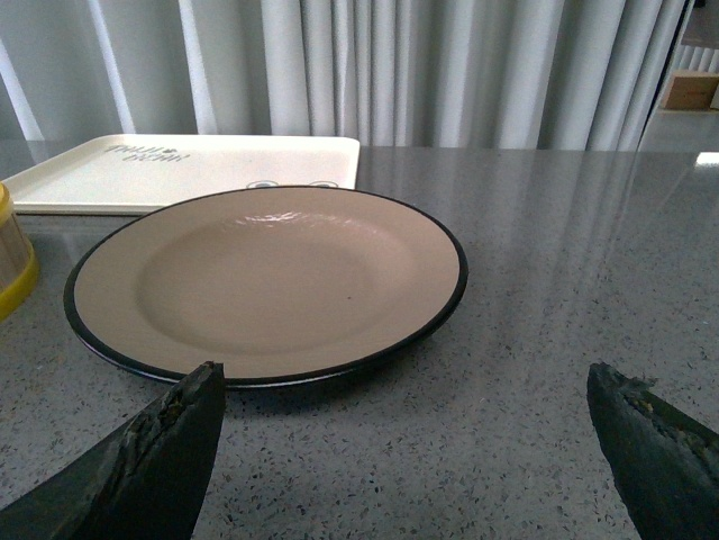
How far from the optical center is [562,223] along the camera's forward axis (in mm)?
433

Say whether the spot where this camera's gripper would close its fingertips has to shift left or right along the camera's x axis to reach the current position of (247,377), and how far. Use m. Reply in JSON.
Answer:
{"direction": "left", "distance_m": 0.054}

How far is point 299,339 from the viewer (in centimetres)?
25.5

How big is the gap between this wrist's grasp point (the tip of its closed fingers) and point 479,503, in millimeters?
117

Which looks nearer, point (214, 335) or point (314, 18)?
point (214, 335)

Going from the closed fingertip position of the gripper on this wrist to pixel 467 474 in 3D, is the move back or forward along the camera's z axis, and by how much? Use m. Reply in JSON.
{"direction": "forward", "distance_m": 0.095}

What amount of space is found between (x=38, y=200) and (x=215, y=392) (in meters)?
0.502

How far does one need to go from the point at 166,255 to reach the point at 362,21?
0.459 meters

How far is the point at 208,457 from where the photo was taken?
91mm

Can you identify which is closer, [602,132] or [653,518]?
[653,518]

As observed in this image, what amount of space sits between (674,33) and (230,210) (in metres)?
0.619

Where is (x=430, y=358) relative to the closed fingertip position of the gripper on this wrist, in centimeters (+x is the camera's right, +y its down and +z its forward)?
(3.4, 2.6, 16.1)

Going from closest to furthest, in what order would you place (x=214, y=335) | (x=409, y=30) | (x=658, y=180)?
(x=214, y=335) < (x=658, y=180) < (x=409, y=30)

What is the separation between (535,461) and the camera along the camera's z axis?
201mm

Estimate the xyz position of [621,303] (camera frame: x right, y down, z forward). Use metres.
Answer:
(0.185, 0.020, 0.314)

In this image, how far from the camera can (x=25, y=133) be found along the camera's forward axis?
0.697 meters

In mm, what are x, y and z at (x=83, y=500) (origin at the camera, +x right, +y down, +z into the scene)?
(-38, 31, 61)

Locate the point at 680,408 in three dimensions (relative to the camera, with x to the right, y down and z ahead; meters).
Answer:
(0.166, 0.069, 0.230)

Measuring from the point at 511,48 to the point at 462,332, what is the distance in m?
0.512

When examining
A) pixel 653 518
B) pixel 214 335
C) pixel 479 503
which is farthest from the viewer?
pixel 214 335

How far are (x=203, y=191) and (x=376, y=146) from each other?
276 millimetres

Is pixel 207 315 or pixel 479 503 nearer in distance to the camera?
pixel 479 503

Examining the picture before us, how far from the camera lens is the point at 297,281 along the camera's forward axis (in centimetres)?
30.2

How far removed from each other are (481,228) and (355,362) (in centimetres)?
26.8

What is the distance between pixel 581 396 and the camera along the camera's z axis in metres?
0.236

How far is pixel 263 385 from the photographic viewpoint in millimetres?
180

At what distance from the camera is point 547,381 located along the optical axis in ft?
0.804
